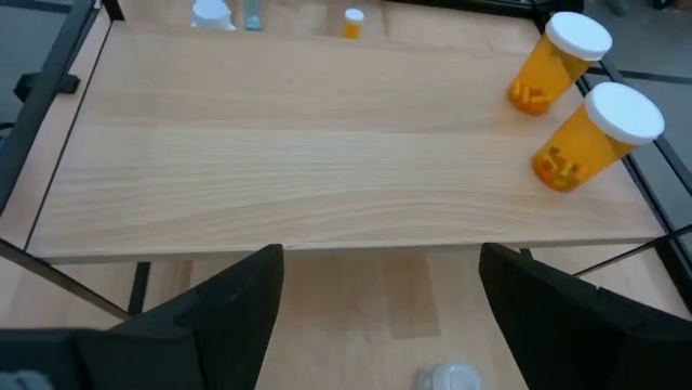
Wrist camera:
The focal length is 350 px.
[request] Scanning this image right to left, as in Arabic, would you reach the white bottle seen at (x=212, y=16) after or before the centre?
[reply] after
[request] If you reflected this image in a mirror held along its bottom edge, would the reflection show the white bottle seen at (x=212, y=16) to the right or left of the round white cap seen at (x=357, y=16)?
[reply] left
